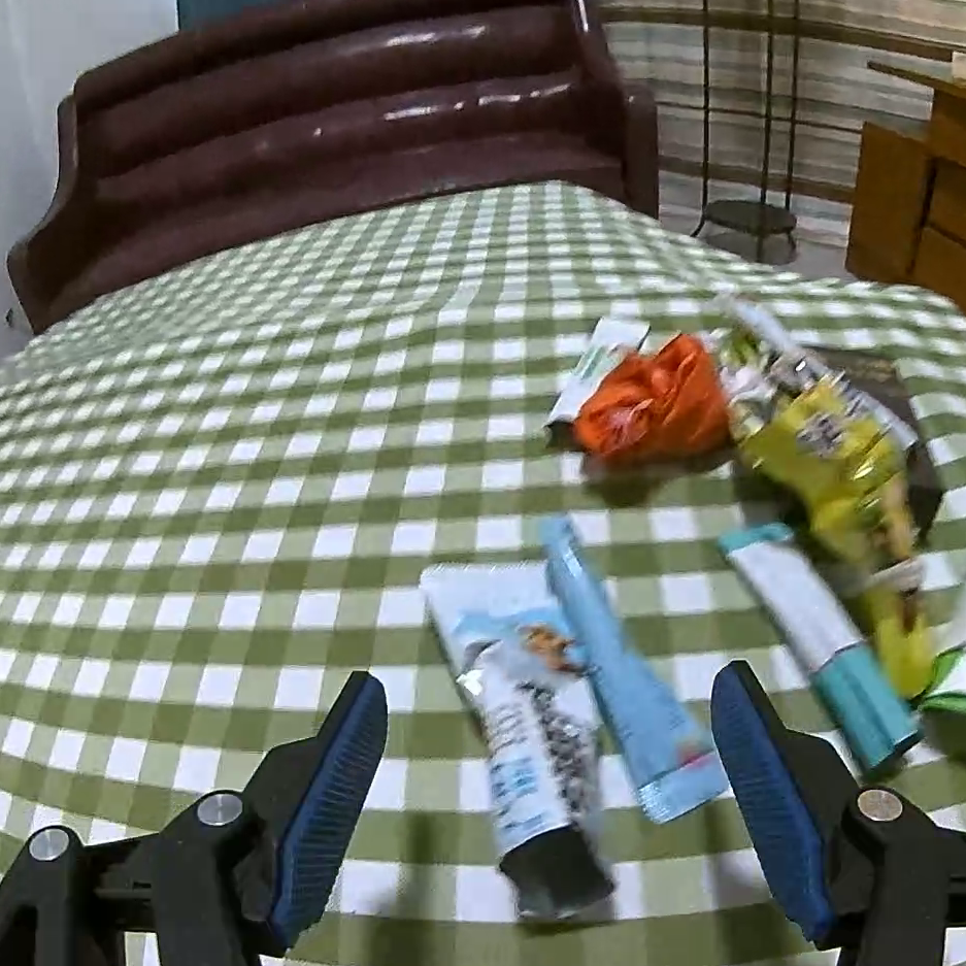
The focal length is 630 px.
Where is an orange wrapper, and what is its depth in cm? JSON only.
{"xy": [661, 405], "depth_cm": 20.2}
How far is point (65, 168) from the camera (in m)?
1.40
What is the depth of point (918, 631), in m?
0.14
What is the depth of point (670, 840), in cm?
12.9
